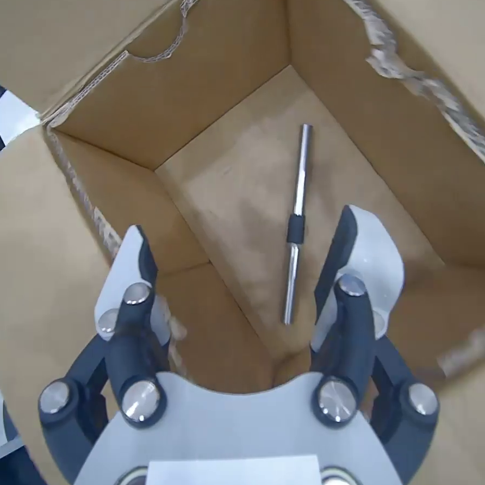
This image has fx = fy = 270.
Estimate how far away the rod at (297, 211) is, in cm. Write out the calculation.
Actual size ≈ 23.4 cm
Opposite edges: (286, 324), (307, 124)
Apparent size = √((307 - 286)² + (324 - 124)²) = 201 px
Distance from the camera = focal length · actual size / apparent size = 270 · 23.4 / 201 = 31.4 cm
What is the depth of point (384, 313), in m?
0.09
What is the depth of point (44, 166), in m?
0.20
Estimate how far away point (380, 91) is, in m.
0.20
